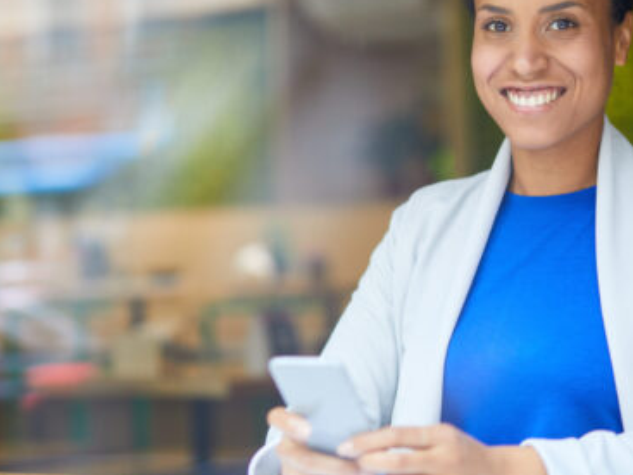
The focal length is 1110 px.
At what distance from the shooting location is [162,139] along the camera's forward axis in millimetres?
8687

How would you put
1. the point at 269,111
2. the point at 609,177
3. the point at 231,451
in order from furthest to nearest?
the point at 269,111, the point at 231,451, the point at 609,177

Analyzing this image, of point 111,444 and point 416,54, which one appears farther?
point 416,54

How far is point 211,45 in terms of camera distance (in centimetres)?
860

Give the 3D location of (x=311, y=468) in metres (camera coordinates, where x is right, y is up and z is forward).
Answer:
(0.00, -0.21, 1.03)

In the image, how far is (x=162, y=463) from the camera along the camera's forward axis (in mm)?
4872

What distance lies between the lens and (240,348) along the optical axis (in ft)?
13.9

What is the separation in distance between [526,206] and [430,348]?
0.23 m

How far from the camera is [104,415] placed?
670 centimetres

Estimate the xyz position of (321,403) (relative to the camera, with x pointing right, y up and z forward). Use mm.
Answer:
(5, -146, 981)

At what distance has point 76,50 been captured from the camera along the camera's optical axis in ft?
28.9

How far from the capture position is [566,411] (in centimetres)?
125

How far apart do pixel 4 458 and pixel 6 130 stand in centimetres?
449

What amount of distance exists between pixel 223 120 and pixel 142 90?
2.35 feet

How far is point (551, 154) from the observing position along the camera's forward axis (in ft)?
4.53

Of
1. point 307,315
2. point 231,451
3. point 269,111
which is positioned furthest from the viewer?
point 269,111

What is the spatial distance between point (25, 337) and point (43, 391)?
1816mm

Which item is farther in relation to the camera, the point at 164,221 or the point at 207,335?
the point at 164,221

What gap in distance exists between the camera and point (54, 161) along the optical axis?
8.85 meters

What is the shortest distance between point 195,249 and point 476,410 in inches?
287

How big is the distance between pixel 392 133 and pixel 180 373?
4565 mm

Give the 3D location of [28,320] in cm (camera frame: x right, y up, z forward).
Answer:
(-208, -60, 812)
